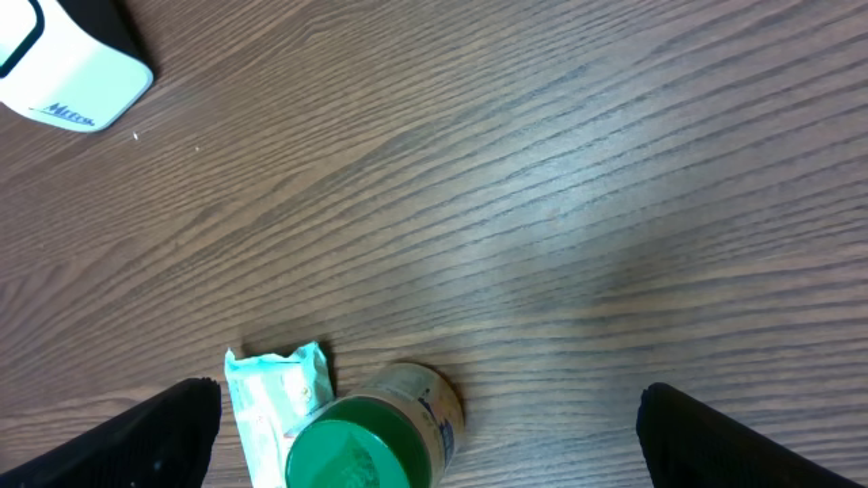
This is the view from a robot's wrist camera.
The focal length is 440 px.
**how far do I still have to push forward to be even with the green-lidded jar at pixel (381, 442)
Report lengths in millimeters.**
63 mm

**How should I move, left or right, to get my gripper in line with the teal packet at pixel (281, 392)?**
Left

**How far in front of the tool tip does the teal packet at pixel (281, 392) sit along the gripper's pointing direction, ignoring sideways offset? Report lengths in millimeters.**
137 mm

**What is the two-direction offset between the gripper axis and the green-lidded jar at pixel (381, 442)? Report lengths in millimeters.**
21 mm left; 85 mm down

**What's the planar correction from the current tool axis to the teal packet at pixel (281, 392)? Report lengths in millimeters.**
94 mm left; 128 mm down

